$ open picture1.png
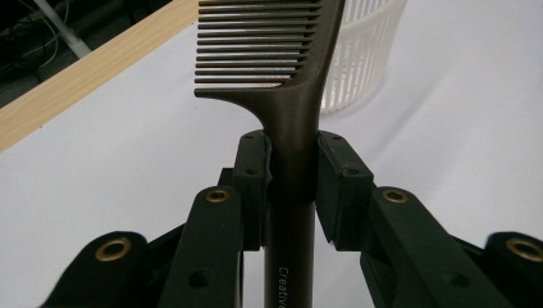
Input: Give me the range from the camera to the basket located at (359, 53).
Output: 193 mm
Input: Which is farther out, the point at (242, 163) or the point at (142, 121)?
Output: The point at (142, 121)
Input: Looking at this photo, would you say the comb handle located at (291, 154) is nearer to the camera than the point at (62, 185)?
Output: Yes
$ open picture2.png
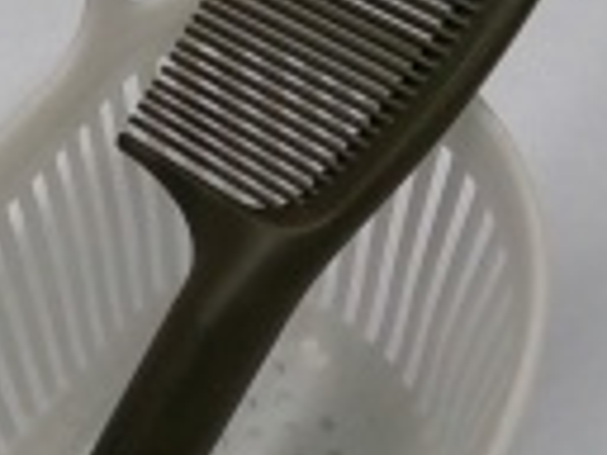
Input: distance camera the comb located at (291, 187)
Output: 171 mm
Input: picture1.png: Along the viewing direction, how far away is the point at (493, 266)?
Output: 60 mm
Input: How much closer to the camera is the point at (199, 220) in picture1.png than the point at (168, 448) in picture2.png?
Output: 105 mm
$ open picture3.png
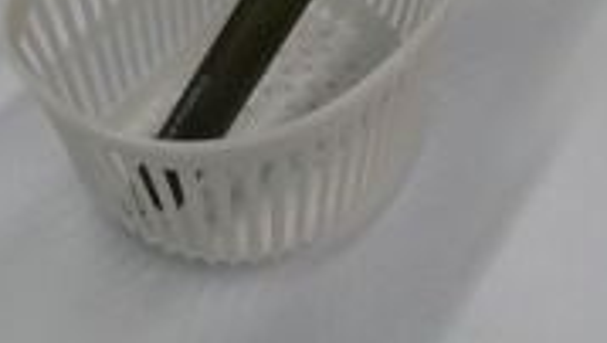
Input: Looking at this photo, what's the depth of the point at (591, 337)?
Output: 238 mm
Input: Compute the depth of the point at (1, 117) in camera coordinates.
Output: 267 mm
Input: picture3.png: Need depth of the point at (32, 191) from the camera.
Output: 253 mm
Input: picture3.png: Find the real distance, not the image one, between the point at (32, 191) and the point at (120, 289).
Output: 51 mm
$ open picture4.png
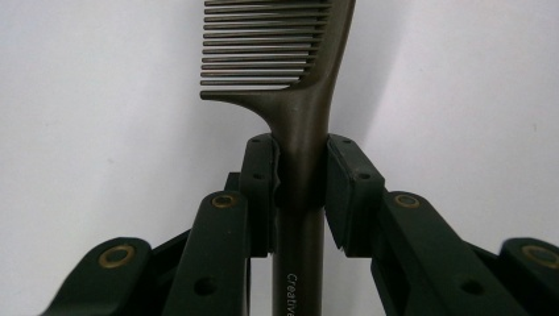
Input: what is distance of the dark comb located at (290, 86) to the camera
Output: 92 mm
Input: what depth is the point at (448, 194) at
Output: 142 mm
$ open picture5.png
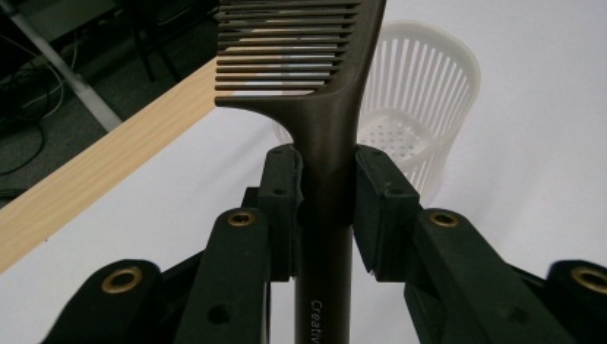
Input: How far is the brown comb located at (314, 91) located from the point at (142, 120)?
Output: 344 mm
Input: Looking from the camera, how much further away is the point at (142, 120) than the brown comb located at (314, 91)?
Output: 281 mm
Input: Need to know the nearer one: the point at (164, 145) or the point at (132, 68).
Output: The point at (164, 145)
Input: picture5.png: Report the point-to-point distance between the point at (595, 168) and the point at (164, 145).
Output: 399 mm
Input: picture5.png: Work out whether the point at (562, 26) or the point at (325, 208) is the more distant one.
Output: The point at (562, 26)
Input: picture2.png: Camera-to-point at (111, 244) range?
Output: 206 mm
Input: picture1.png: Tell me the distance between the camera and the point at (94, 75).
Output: 343 mm
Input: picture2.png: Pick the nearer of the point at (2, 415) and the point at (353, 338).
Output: The point at (2, 415)
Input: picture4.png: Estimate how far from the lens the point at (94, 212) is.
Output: 154 mm
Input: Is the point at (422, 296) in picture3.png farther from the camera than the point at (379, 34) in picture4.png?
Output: Yes
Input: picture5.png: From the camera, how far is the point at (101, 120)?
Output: 1325 mm
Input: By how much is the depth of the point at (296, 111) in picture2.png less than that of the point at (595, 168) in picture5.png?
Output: 78 mm
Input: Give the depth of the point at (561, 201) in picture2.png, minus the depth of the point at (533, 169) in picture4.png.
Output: 139 mm
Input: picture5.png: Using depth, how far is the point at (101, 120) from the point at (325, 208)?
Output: 1512 mm
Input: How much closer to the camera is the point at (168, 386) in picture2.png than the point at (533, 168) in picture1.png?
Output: 37 mm
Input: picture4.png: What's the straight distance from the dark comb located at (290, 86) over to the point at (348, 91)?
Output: 66 mm
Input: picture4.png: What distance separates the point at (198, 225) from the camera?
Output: 64 mm
